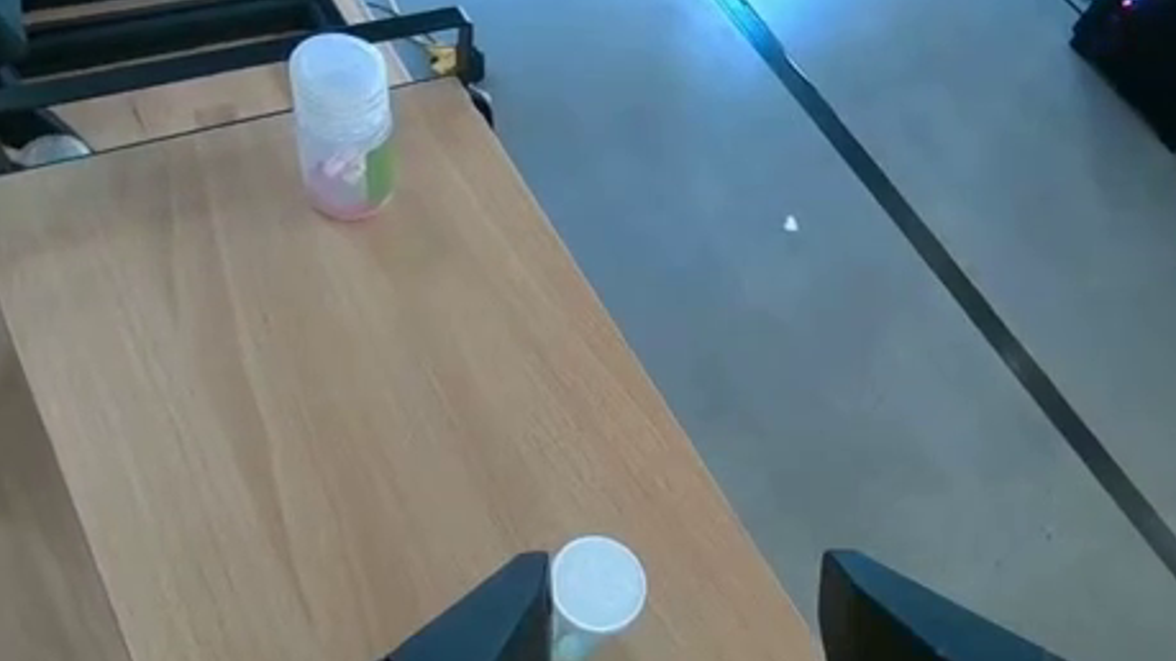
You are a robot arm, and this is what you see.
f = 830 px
[INFO] object width the pinkish bottle at pixel (339, 124): 34mm
[INFO] the pinkish bottle at pixel (339, 124) real-world length: 65mm
[INFO] 3D distance between the white-capped bottle at pixel (595, 603) and the pinkish bottle at pixel (339, 124): 193mm
[INFO] distant one of the white-capped bottle at pixel (595, 603), the pinkish bottle at pixel (339, 124): the pinkish bottle
